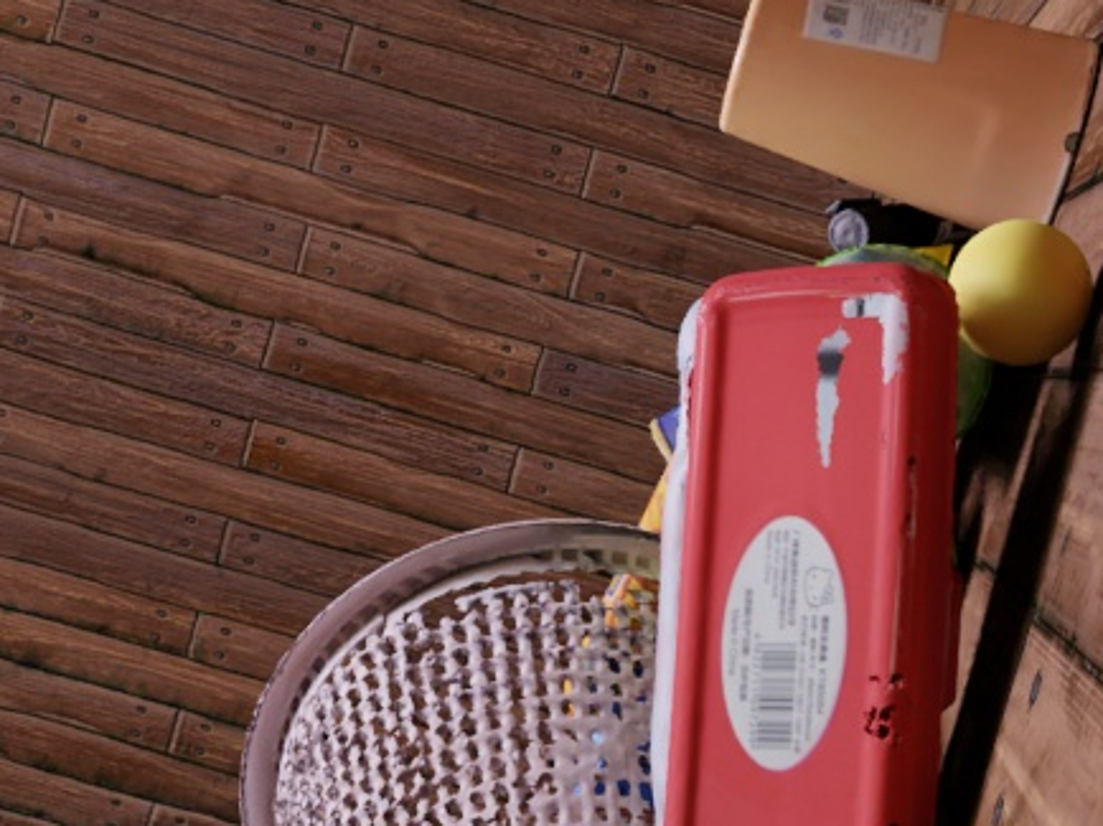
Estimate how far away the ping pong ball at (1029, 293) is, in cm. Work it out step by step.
Endpoints: (1020, 218), (1021, 367)
True span ~ 4.2 cm
Span in pixels = sqrt((1021 - 1020)**2 + (367 - 218)**2) = 149 px
Focal length ~ 2330 px
Distance = focal length * true span / span in pixels = 2330 * 4.2 / 149 = 65.7 cm
